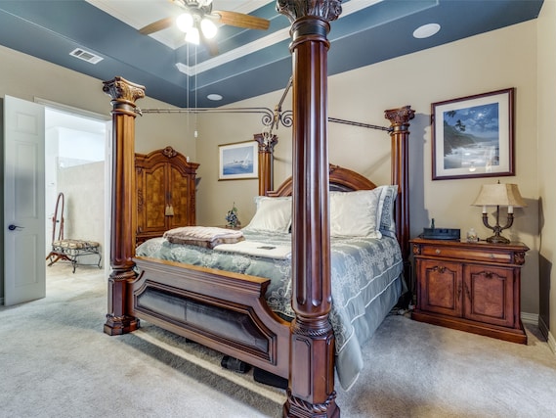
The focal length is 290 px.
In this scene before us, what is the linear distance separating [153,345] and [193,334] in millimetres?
539

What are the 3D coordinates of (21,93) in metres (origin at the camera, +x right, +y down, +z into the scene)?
(-3.04, -1.36, 3.26)

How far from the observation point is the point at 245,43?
365cm

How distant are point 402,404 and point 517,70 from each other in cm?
319

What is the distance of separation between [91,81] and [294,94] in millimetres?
3790

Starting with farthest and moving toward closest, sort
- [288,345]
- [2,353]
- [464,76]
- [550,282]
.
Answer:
[464,76], [550,282], [2,353], [288,345]

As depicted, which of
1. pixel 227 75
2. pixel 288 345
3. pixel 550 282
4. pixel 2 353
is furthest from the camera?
pixel 227 75

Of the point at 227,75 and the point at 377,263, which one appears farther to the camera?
the point at 227,75

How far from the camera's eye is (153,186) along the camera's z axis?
4.24 metres

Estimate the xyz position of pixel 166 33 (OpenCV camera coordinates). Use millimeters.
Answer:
(-1438, -2249, 3641)

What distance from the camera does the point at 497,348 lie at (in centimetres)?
231

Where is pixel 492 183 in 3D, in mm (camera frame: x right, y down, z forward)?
(2154, -255, 3003)

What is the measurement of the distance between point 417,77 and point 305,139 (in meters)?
2.70

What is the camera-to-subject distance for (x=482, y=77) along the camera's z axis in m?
3.06

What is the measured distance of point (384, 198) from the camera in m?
2.99

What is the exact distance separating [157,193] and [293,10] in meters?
3.54

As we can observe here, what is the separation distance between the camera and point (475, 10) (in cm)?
269

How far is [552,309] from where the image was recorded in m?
2.41

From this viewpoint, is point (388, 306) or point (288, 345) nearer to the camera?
point (288, 345)

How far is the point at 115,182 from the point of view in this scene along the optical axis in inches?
95.1

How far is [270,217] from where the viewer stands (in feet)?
11.1

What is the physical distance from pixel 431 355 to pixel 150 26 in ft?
11.6

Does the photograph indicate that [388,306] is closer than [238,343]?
No
